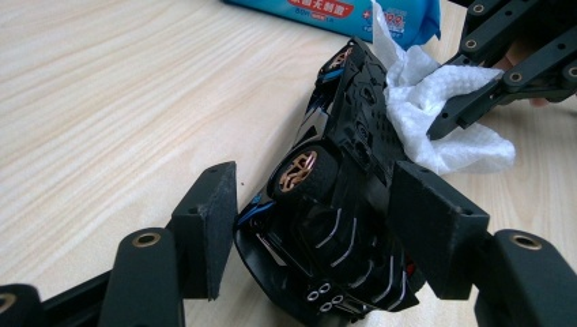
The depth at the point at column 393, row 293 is 3.4 inches.
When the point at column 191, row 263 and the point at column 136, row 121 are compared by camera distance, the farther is the point at column 136, row 121.
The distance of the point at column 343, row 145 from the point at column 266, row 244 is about 1.5 inches.
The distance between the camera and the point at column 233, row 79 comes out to 8.1 inches.
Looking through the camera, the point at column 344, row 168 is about 3.6 inches away.
